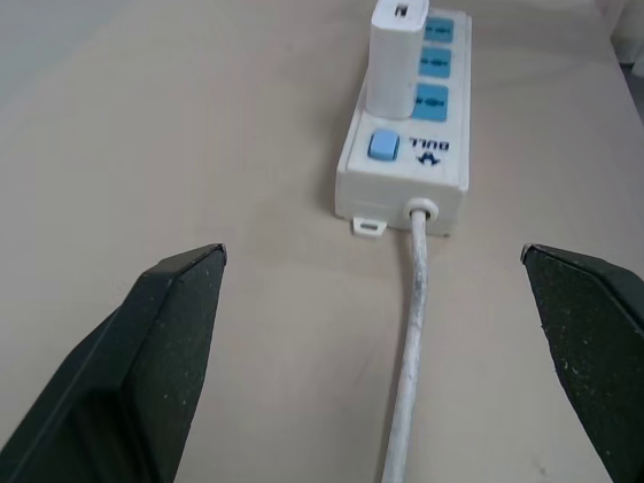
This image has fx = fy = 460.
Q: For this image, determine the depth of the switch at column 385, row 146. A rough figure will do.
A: It's roughly 19 centimeters from the lens.
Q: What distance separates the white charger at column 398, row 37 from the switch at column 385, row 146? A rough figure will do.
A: It comes to 4 centimeters.
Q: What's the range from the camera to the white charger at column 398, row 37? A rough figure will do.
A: Its depth is about 18 centimeters.
